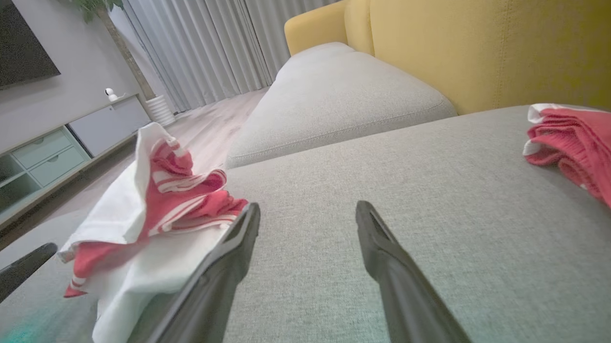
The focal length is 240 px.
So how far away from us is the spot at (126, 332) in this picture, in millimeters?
About 153 mm from the camera.

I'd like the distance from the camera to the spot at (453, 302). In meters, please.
The depth is 0.130 m.

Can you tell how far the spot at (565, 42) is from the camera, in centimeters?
Estimated at 37.8 cm.

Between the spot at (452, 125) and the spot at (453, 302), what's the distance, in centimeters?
They're about 27.0 cm apart.

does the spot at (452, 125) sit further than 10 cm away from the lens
Yes.

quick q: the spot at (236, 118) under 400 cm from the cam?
Yes.

